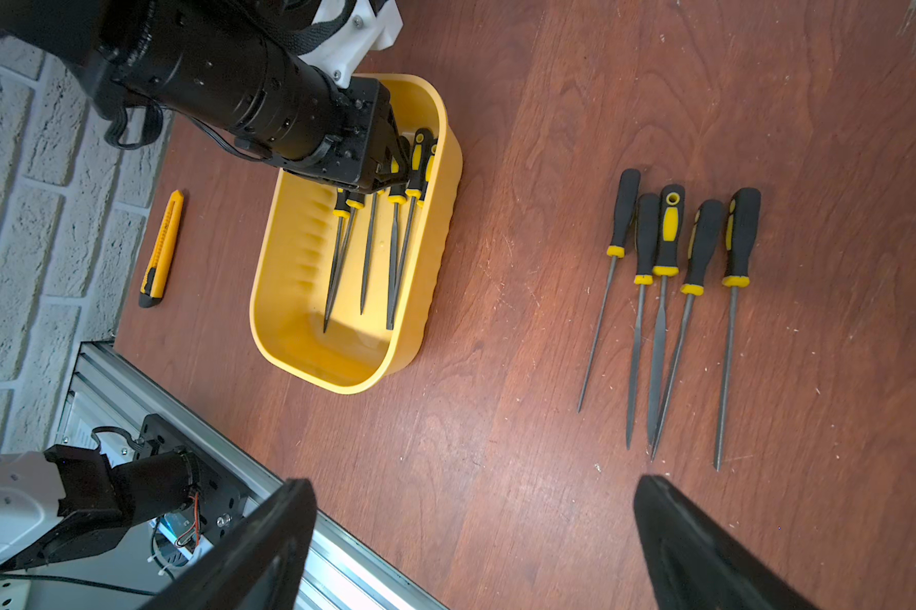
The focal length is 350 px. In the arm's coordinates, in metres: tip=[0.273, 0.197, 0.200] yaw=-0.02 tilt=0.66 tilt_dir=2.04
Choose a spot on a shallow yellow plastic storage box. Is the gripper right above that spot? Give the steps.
Shallow yellow plastic storage box: pixel (344, 358)
Where the gripper would land: (561, 398)
Offset right in the picture ≈ -0.209 m
Offset up in the picture ≈ 0.026 m
Picture right, in the arm's axes = (cos(yaw), sin(yaw)) = (cos(-0.02), sin(-0.02)) = (1.000, -0.020)
Picture up, in the arm's axes = (-sin(yaw), cos(yaw)) = (0.020, 1.000)
Move = offset right × picture right + offset up × picture up = -0.209 × (1.000, -0.020) + 0.026 × (0.020, 1.000) = (-0.208, 0.030) m
Goal = tip + move = (0.273, 0.197) + (-0.208, 0.030) = (0.065, 0.227) m
Distance to move = √((-0.208)² + 0.030²) = 0.210 m
Lined up (within 0.02 m)? 0.210 ≥ 0.02, so no
